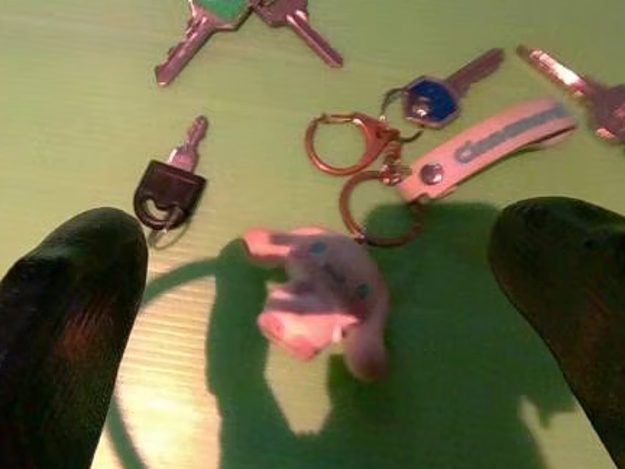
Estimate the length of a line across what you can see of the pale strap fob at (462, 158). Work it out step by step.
Real size ≈ 6.2 cm
Opposite edges: (399, 191), (564, 106)
Size in pixels = √((564 - 399)² + (191 - 106)²) = 186 px
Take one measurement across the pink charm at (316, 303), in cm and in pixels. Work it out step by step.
Real size ≈ 3.6 cm
Opposite edges: (316, 229), (316, 355)
Size in pixels = 355 - 229 = 126 px
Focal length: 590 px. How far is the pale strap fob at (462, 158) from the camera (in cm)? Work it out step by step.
Depth = focal length · real size / size in pixels = 590 · 6.2 / 186 = 19.7 cm
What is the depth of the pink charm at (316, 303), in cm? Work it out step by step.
Depth = focal length · real size / size in pixels = 590 · 3.6 / 126 = 16.9 cm
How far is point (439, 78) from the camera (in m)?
0.207
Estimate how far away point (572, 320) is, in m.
0.083
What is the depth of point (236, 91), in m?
0.204
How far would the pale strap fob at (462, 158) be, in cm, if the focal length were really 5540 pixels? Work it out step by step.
Depth = focal length · real size / size in pixels = 5540 · 6.2 / 186 = 184.7 cm
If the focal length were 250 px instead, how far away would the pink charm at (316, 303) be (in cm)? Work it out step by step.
Depth = focal length · real size / size in pixels = 250 · 3.6 / 126 = 7.1 cm
